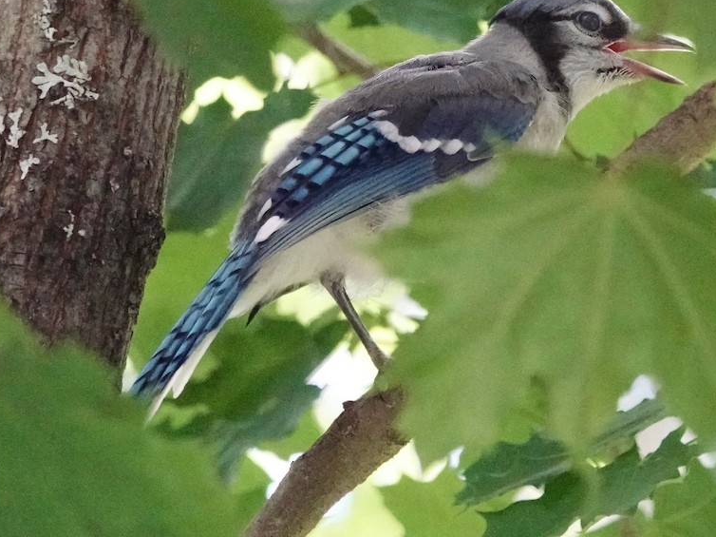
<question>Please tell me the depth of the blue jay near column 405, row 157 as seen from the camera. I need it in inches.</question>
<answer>30.3</answer>
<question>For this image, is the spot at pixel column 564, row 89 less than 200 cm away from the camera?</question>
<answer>yes</answer>
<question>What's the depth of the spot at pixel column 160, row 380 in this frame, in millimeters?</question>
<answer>632</answer>
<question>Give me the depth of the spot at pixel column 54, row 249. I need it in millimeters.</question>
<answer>581</answer>
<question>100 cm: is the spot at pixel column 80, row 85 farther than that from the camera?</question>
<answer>no</answer>
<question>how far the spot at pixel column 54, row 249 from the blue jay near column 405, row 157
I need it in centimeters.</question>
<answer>21.1</answer>
